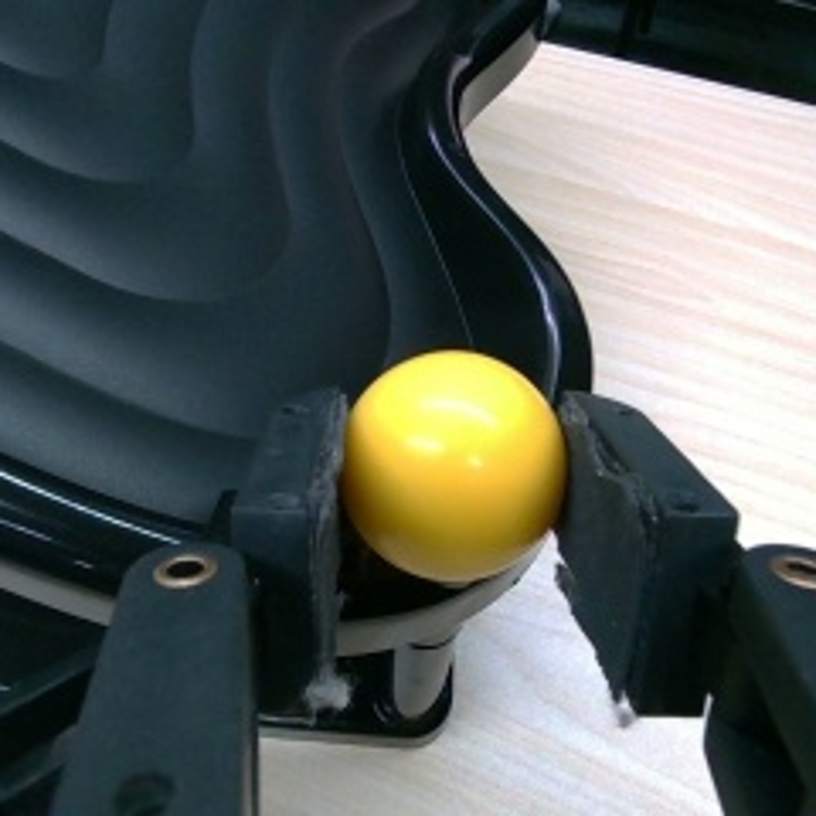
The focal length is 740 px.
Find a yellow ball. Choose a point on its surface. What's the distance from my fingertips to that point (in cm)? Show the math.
Where the fingertips would meet: at (444, 450), depth ≈ 11.2 cm
Yellow ball: at (453, 460), depth ≈ 9.1 cm
Ahead = object depth − fingertip depth = 9.1 − 11.2 = -2.1 cm
Right of the fingertips ≈ -0.1 cm
Down from the fingertips ≈ 0.0 cm
Total distance = √(ahead² + right² + down²) = √((-2.1)² + (-0.1)² + 0.0²) = 2.1 cm
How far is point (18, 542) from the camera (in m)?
0.09
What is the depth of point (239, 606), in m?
0.06
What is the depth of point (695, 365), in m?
0.29
